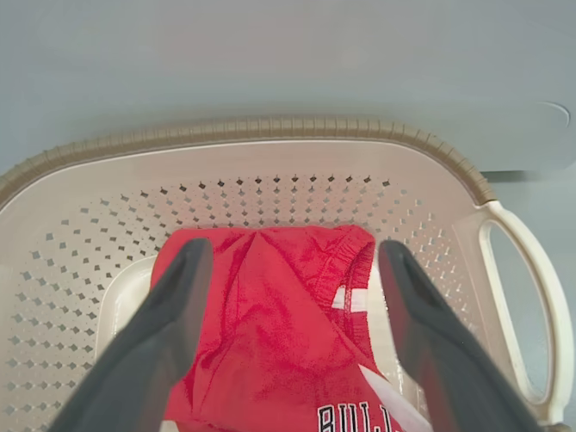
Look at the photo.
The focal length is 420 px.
Estimate the distance that separates the basketball jersey at (269, 328) and the surface at (449, 280). Tell me briefly.
Answer: roughly 10.5 centimetres
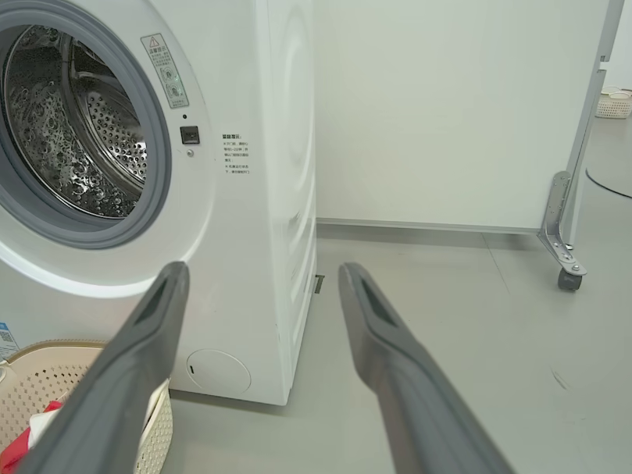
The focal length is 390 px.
Estimate the distance that separates the small basket at (615, 102) and the surface at (630, 249). Tell me briefly.
Answer: roughly 199.4 centimetres
